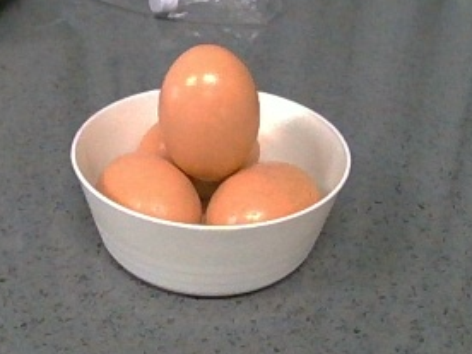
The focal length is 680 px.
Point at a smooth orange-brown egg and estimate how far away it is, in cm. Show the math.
Location: (271, 190)
Edge pixels: (209, 202), (313, 181)
Apparent span = √((313 − 209)² + (202 − 181)²) = 106 px
Actual span ≈ 4.4 cm
Distance = focal length × actual span ÷ apparent span = 680 × 4.4 ÷ 106 = 28.2 cm
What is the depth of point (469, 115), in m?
0.426
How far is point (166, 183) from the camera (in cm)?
27.7
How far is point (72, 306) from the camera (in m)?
0.274
